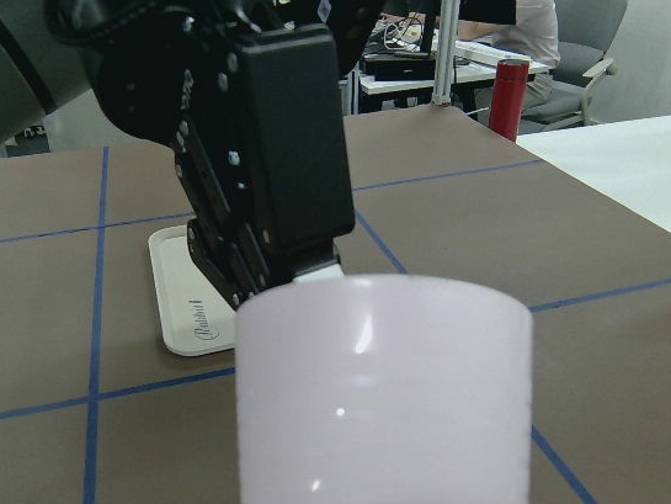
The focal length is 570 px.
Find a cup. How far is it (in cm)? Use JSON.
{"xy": [369, 498], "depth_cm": 15.9}
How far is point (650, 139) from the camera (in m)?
1.393
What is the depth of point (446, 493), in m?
0.160
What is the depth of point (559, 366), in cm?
59.4
